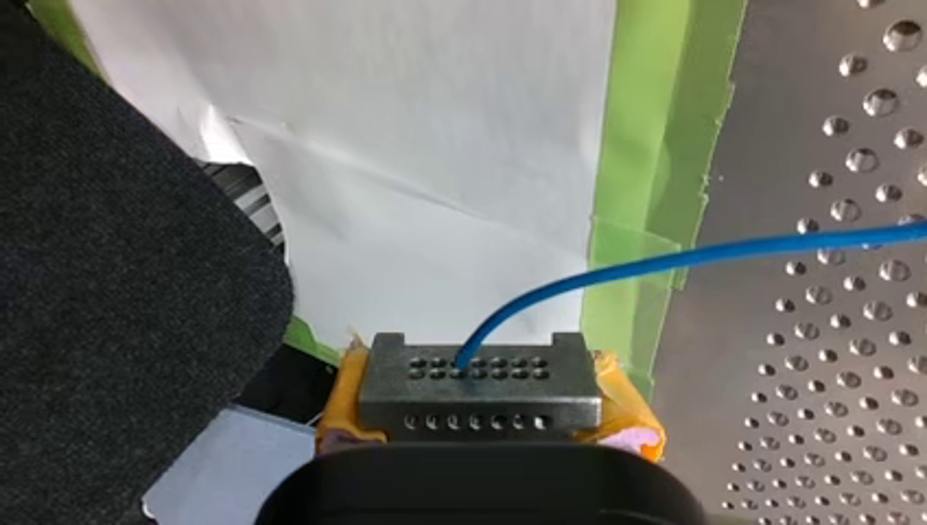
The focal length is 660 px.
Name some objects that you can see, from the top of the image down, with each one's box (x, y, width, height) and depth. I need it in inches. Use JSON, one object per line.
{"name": "white paper sheet", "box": [74, 0, 543, 346], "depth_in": 13.2}
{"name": "green tape", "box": [582, 0, 164, 398], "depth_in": 9.0}
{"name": "dark gray fabric", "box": [0, 2, 291, 523], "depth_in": 17.1}
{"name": "green tape", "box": [284, 315, 57, 50], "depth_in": 21.7}

